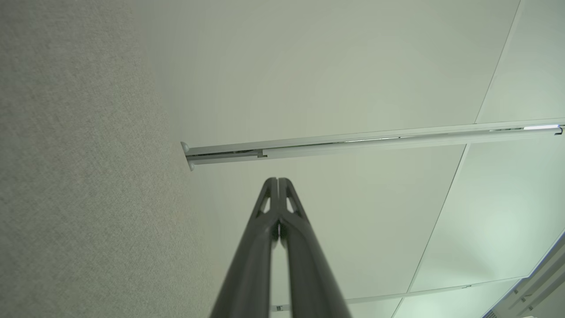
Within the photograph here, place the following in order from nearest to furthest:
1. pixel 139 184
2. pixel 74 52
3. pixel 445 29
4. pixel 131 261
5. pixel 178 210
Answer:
pixel 74 52 → pixel 131 261 → pixel 139 184 → pixel 178 210 → pixel 445 29

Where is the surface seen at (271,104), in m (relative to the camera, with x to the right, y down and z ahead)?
(-0.035, -0.202, 0.680)

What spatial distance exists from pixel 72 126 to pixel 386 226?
110.5 cm

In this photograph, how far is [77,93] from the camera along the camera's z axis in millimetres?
172

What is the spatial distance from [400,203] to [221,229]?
786 mm

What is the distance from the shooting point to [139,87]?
269 mm

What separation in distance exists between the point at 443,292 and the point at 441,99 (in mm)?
1324

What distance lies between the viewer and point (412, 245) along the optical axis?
109.5 centimetres

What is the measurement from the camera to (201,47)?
577 millimetres

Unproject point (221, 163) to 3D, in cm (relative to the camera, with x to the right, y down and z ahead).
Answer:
(-21.9, -1.9, 77.3)

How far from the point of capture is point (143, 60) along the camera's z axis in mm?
289

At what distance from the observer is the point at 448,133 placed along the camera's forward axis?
2.559ft

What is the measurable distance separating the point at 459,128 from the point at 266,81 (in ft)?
2.323

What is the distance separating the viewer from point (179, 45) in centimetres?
56.9

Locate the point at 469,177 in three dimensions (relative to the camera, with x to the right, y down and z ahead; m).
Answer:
(0.774, 0.037, 0.873)

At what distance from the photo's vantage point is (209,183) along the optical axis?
2.661 feet

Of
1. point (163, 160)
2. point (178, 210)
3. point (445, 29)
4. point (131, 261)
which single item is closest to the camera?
point (131, 261)

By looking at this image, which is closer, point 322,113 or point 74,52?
point 74,52

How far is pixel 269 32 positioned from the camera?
57.4 cm

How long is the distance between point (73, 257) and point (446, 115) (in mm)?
981

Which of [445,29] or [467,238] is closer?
[445,29]

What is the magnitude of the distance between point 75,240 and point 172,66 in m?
0.576

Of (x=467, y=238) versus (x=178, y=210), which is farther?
(x=467, y=238)
